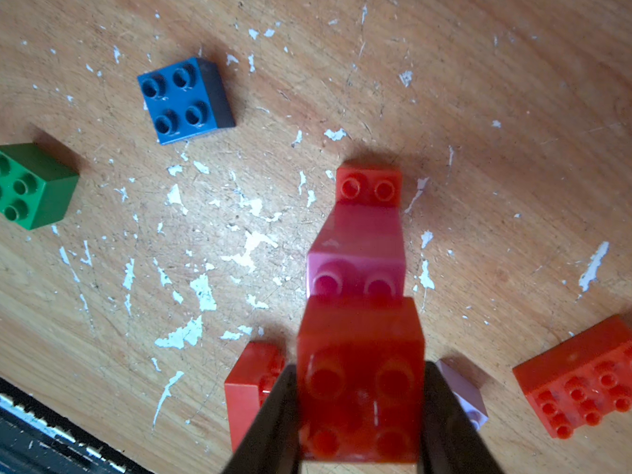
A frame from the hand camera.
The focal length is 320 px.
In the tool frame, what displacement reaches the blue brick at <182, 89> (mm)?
The fingertips will meet the blue brick at <182, 89> after a gripper-frame move of 85 mm left, 64 mm up and 93 mm forward.
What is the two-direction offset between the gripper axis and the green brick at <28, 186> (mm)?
The in-plane displacement from the gripper axis to the green brick at <28, 186> amounts to 174 mm left and 20 mm up.
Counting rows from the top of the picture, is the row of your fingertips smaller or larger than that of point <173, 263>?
The row number is larger for the fingertips.
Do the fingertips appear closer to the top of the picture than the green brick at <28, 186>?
No.
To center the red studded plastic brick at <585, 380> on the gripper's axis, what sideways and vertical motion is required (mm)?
The in-plane displacement from the gripper axis to the red studded plastic brick at <585, 380> amounts to 118 mm right and 66 mm down.
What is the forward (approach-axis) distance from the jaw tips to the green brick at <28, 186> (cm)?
For the fingertips to be even with the green brick at <28, 186>, the arm must advance 8.6 cm.
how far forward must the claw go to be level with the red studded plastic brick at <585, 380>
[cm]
In the pointing direction, the distance still to close between the jaws and the red studded plastic brick at <585, 380> is 4.8 cm.
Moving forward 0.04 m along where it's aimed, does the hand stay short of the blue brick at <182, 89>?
Yes
